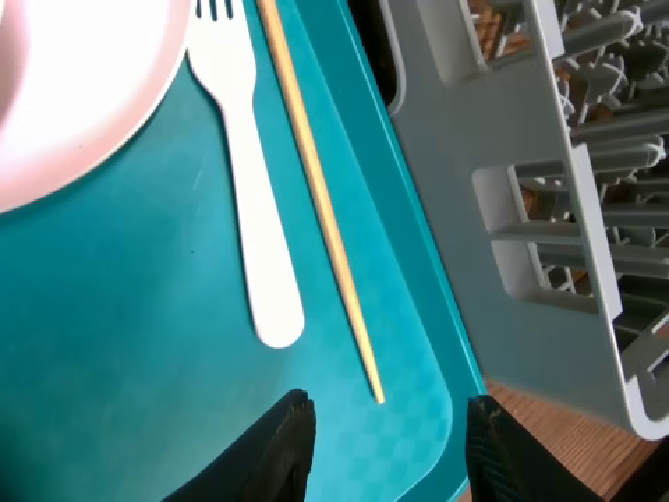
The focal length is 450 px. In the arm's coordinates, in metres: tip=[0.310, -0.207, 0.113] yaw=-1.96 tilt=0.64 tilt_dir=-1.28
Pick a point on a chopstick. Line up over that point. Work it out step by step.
Chopstick: pixel (286, 67)
Spot straight below the gripper: (256, 313)
Gap right in the image ≈ 0.014 m
Gap up in the image ≈ 0.104 m
Image right, in the arm's axes = (cos(yaw), sin(yaw)) = (cos(-1.96), sin(-1.96)) = (-0.379, -0.925)
Image up, in the arm's axes = (-sin(yaw), cos(yaw)) = (0.925, -0.379)
Move = gap right × image right + gap up × image up = 0.014 × (-0.379, -0.925) + 0.104 × (0.925, -0.379) = (0.091, -0.052) m
Target = tip + move = (0.310, -0.207) + (0.091, -0.052) = (0.401, -0.259) m
Length of the move = √(0.091² + (-0.052)²) = 0.105 m
Lined up before the move (within 0.02 m)? 0.105 ≥ 0.02, so no
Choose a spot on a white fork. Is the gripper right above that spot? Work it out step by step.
White fork: pixel (220, 50)
Spot straight below the gripper: (256, 313)
Gap right in the image ≈ -0.013 m
Gap up in the image ≈ 0.106 m
Image right, in the arm's axes = (cos(yaw), sin(yaw)) = (cos(-1.96), sin(-1.96)) = (-0.379, -0.925)
Image up, in the arm's axes = (-sin(yaw), cos(yaw)) = (0.925, -0.379)
Move = gap right × image right + gap up × image up = -0.013 × (-0.379, -0.925) + 0.106 × (0.925, -0.379) = (0.103, -0.028) m
Target = tip + move = (0.310, -0.207) + (0.103, -0.028) = (0.413, -0.235) m
Length of the move = √(0.103² + (-0.028)²) = 0.107 m
Lined up (within 0.02 m)? 0.107 ≥ 0.02, so no
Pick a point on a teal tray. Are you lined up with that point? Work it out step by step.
Teal tray: pixel (113, 374)
Spot straight below the gripper: (256, 313)
Gap right in the image ≈ -0.054 m
Gap up in the image ≈ -0.020 m
Image right, in the arm's axes = (cos(yaw), sin(yaw)) = (cos(-1.96), sin(-1.96)) = (-0.379, -0.925)
Image up, in the arm's axes = (-sin(yaw), cos(yaw)) = (0.925, -0.379)
Move = gap right × image right + gap up × image up = -0.054 × (-0.379, -0.925) + (-0.020) × (0.925, -0.379) = (0.002, 0.058) m
Target = tip + move = (0.310, -0.207) + (0.002, 0.058) = (0.312, -0.149) m
Length of the move = √(0.002² + 0.058²) = 0.058 m
Lined up (within 0.02 m)? 0.058 ≥ 0.02, so no
